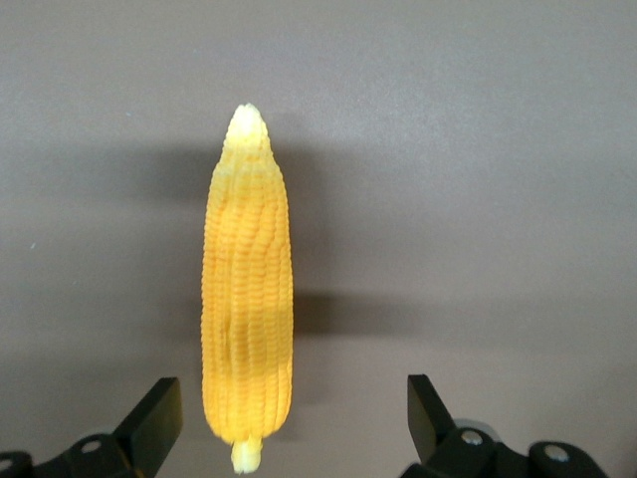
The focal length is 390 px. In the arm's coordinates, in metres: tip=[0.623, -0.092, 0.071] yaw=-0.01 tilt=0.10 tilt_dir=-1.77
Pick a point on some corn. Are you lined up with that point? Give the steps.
Corn: pixel (247, 299)
Going straight down, the gripper lands at: (304, 310)
Error right in the image ~ -0.025 m
Error up in the image ~ 0.024 m
Image right, in the arm's axes = (cos(yaw), sin(yaw)) = (cos(-0.01), sin(-0.01)) = (1.000, -0.010)
Image up, in the arm's axes = (-sin(yaw), cos(yaw)) = (0.010, 1.000)
Move = error right * image right + error up * image up = -0.025 * (1.000, -0.010) + 0.024 * (0.010, 1.000) = (-0.025, 0.024) m
New position = tip + move = (0.623, -0.092) + (-0.025, 0.024) = (0.598, -0.068) m
Distance to move = sqrt((-0.025)**2 + 0.024**2) = 0.035 m
Lined up (within 0.02 m)? 0.035 >= 0.02, so no
